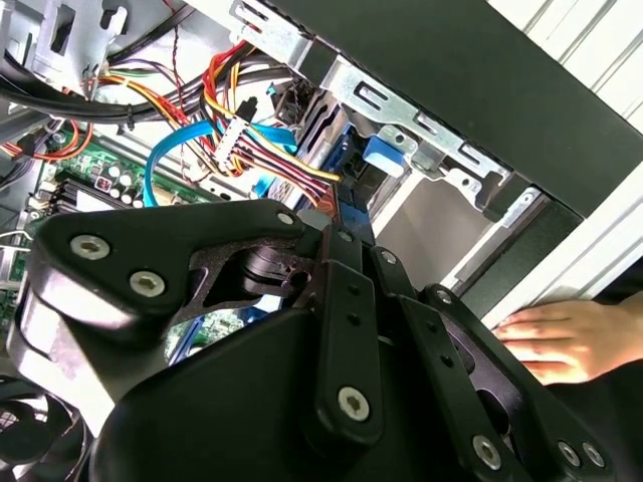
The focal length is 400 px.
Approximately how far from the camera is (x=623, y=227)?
0.382 meters

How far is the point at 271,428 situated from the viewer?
62 millimetres

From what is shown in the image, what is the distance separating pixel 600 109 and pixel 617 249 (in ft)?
1.071

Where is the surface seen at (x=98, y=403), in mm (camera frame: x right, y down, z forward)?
(-37, 27, 65)

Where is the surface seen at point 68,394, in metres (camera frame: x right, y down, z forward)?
(-0.046, 0.028, 0.071)

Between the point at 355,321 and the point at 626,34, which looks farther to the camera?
the point at 626,34

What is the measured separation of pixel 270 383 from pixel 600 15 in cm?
35.9

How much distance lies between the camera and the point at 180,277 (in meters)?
0.075

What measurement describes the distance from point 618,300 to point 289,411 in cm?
50.3

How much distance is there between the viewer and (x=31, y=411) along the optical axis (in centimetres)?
33.9

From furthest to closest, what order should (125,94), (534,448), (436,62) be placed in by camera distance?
(125,94) → (436,62) → (534,448)

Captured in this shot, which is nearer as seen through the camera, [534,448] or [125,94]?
[534,448]

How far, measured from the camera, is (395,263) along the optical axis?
0.128 m

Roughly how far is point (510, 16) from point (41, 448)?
1.621 ft

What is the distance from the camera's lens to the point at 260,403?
65mm

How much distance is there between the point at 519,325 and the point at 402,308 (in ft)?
1.170

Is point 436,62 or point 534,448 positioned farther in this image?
point 436,62

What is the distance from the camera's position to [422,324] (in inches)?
3.69

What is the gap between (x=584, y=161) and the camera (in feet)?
0.496

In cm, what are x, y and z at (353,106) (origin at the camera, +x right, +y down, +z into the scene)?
(1.2, -4.7, 14.1)

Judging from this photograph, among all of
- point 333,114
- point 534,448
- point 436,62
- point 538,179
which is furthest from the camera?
point 333,114

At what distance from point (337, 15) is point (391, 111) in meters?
0.037

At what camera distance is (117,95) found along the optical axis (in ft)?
0.941
